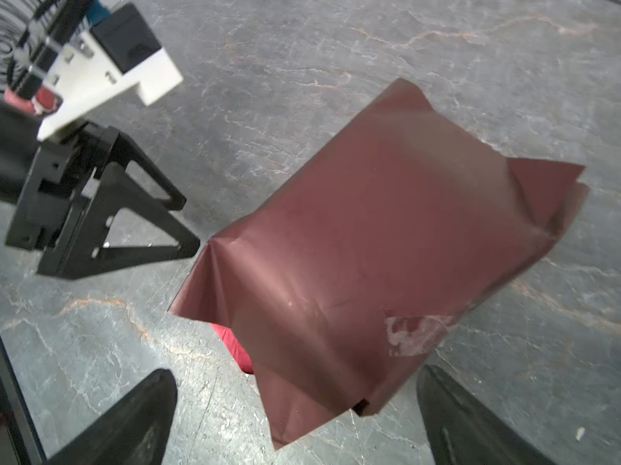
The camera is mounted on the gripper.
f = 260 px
Looking down the gripper's axis, the fingertips are behind the wrapping paper at [340, 279] by 0.064 m.
To center on the wrapping paper at [340, 279], the arm must translate right.
